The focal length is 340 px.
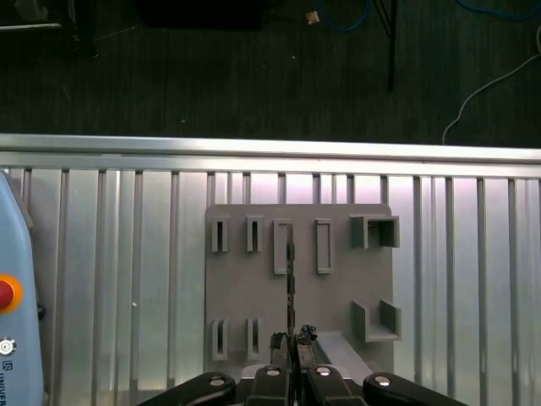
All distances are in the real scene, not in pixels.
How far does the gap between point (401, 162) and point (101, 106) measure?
1129mm

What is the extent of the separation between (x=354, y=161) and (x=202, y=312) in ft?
0.791

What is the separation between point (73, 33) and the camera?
1098 millimetres

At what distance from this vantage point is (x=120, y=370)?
358mm

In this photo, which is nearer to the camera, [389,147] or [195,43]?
[389,147]

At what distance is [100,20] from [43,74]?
11.00 inches

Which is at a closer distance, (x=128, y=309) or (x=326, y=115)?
(x=128, y=309)

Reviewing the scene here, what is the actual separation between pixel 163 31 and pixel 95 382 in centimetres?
120.9

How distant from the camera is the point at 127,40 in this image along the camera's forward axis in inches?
47.24

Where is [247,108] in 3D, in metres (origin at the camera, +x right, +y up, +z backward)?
(-0.079, 0.358, -1.213)

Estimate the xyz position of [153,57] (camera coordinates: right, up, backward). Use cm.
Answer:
(-41.9, 54.1, -120.3)

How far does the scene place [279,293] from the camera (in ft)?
1.206

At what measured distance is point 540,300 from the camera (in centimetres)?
39.5

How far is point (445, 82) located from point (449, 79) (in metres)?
0.022

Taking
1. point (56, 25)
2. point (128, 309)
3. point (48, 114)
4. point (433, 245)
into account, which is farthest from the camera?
point (48, 114)

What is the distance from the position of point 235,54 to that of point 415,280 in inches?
43.31

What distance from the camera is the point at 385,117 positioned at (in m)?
1.258

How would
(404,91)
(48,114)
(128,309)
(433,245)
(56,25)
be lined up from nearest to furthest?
(128,309) < (433,245) < (56,25) < (48,114) < (404,91)

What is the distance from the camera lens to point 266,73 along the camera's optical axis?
1.231 meters

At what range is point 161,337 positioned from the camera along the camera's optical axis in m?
0.362

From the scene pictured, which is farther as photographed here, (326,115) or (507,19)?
(507,19)

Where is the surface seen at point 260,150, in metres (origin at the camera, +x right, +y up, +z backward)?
(-0.009, 0.064, -0.379)

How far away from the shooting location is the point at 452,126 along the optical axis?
4.220 ft
